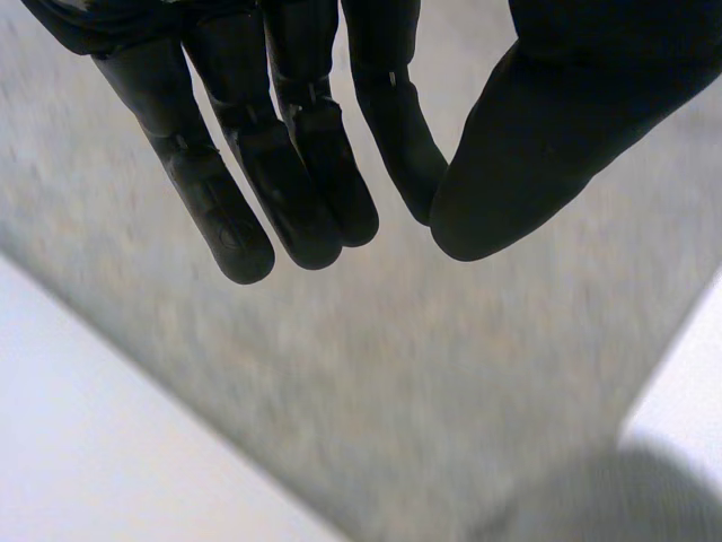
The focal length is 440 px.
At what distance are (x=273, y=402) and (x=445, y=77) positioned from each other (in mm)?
422

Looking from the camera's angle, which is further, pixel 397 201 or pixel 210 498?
pixel 397 201

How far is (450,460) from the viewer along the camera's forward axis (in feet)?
1.509

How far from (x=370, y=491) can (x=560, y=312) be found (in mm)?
277

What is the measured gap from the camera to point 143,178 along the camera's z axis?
20.43 inches

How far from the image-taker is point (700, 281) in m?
0.473

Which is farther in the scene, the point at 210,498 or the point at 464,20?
the point at 464,20

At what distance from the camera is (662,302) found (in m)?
0.473

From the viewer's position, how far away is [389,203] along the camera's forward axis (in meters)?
0.503

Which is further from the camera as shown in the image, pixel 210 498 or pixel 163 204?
pixel 163 204

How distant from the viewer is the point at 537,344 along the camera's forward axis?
1.551 feet

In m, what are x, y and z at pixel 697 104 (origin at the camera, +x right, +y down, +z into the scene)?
(0.385, -0.196, 0.504)

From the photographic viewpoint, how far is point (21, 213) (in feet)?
1.709

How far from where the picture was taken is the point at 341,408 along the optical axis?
1.553 ft

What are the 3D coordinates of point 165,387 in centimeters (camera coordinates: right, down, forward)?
(-21.6, 12.4, 48.4)

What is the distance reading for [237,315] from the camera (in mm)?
492

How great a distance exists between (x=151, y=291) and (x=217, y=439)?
0.180 meters

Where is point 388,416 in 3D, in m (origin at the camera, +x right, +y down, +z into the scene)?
(0.028, 0.150, 0.470)

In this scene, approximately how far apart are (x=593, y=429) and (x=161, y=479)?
0.438 metres

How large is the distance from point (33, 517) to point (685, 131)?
0.786 metres

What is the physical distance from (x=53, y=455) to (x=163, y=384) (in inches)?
4.54
